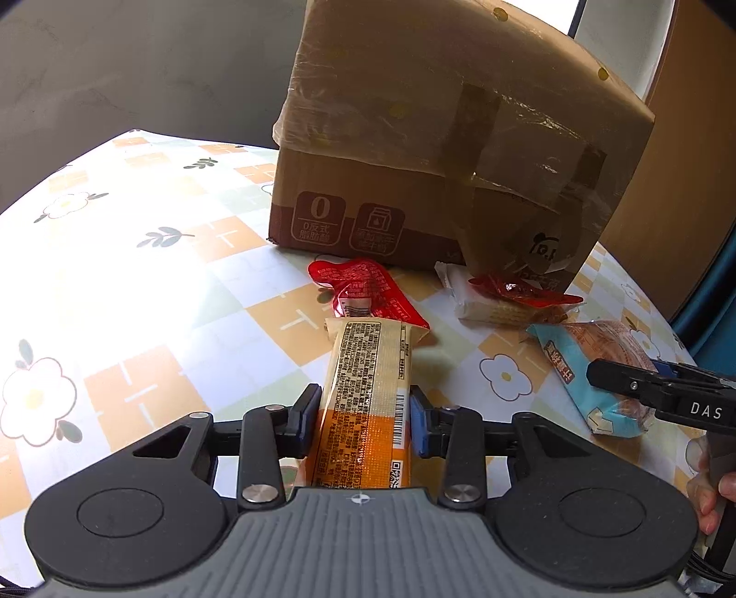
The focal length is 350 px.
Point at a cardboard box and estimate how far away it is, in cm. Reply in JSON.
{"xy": [441, 152], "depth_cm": 21.3}
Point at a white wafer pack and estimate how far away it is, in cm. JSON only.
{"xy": [491, 308], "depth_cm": 24.9}
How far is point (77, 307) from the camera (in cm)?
16.9
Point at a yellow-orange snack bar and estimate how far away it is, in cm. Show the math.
Pixel: (368, 396)
Opposite edges: (322, 400), (407, 405)
Apparent size = √((407 - 322)² + (405 - 400)²) = 85 px
Physical size ≈ 3.3 cm
Distance = focal length × physical size / apparent size = 350 × 3.3 / 85 = 13.6 cm
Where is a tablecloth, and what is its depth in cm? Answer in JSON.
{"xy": [138, 285], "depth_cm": 19.9}
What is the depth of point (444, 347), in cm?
23.0
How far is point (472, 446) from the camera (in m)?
0.077
